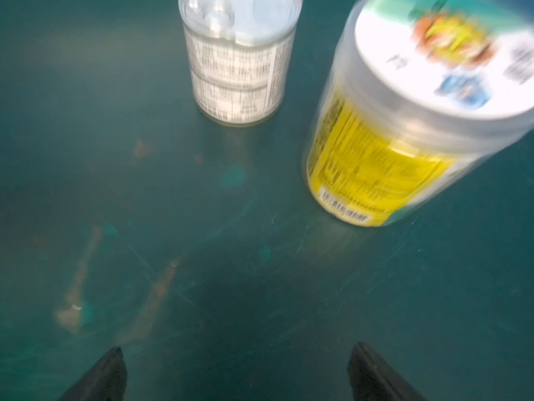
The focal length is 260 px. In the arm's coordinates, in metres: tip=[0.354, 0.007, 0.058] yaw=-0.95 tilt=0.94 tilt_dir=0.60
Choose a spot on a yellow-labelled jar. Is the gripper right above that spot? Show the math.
Yellow-labelled jar: pixel (422, 120)
Where the gripper would land: (230, 364)
Offset right in the picture: about 0.073 m
Offset up in the picture: about 0.080 m
Picture right, in the arm's axes = (cos(yaw), sin(yaw)) = (cos(-0.95), sin(-0.95)) = (0.582, -0.813)
Picture up, in the arm's axes = (-sin(yaw), cos(yaw)) = (0.813, 0.582)
Move = offset right * picture right + offset up * picture up = 0.073 * (0.582, -0.813) + 0.080 * (0.813, 0.582) = (0.108, -0.013) m
New position = tip + move = (0.354, 0.007) + (0.108, -0.013) = (0.462, -0.006) m
Length of the move = sqrt(0.108^2 + (-0.013)^2) = 0.109 m
Lined up (within 0.02 m)? 0.109 >= 0.02, so no
